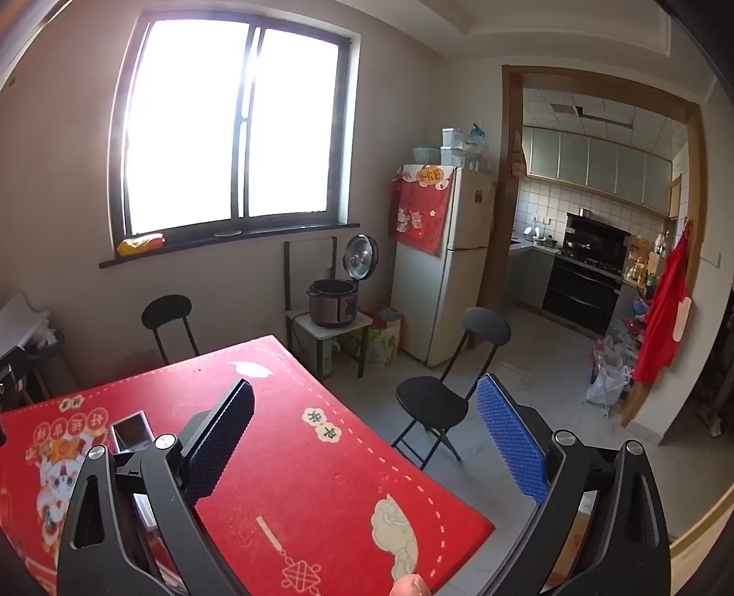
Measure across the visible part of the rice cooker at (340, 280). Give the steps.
True size ≈ 57.5 cm
Opposite edges: (323, 326), (358, 235)
Size in pixels = √((358 − 323)² + (326 − 235)²) = 97 px
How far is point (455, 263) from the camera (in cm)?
167.7
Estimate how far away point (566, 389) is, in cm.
171.9
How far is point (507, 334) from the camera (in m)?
0.99
